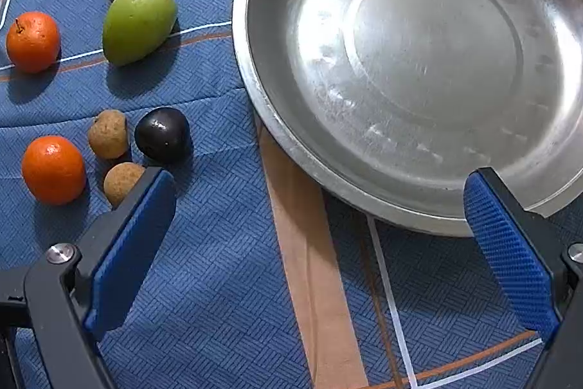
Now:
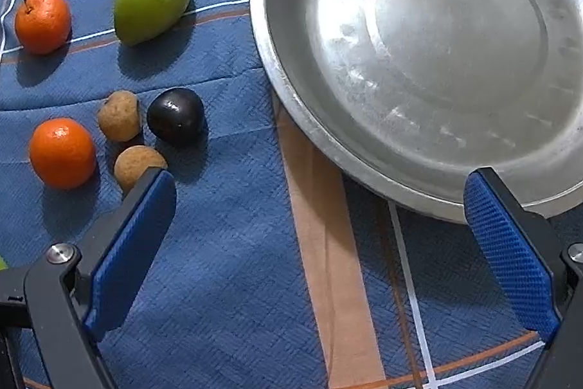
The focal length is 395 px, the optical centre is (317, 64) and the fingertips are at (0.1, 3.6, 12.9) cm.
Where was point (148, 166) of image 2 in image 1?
[136, 183]
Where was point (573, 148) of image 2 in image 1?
[549, 160]
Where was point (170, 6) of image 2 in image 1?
[156, 28]
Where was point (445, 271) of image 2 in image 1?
[425, 281]
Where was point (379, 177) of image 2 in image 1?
[358, 193]
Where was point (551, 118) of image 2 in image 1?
[527, 133]
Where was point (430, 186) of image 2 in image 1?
[409, 200]
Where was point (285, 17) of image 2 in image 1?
[266, 39]
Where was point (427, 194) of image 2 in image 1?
[405, 208]
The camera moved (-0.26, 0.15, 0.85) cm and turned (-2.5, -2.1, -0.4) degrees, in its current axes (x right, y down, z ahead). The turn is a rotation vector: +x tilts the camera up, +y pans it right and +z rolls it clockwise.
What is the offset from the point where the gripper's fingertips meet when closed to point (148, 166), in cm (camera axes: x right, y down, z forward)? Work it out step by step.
Same point in image 1: (136, 183)
Lens distortion: too large to triangulate
Depth by eye ≈ 16.4 cm
Right of the camera ≈ -7.7 cm
Down from the camera ≈ 4.7 cm
From the fingertips = (right, down, depth) − fingertips = (-7.7, 4.7, 16.4) − (0.1, 3.6, 12.9) = (-7.8, 1.1, 3.5) cm
If I closed now, would that point be between the fingertips? no
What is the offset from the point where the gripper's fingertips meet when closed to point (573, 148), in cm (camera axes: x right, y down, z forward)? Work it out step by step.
Same point in image 1: (549, 160)
Lens distortion: too large to triangulate
Depth by eye ≈ 17.5 cm
Right of the camera ≈ 13.7 cm
Down from the camera ≈ 4.4 cm
From the fingertips = (right, down, depth) − fingertips = (13.7, 4.4, 17.5) − (0.1, 3.6, 12.9) = (13.6, 0.8, 4.6) cm
If I closed now, would that point be between the fingertips? no
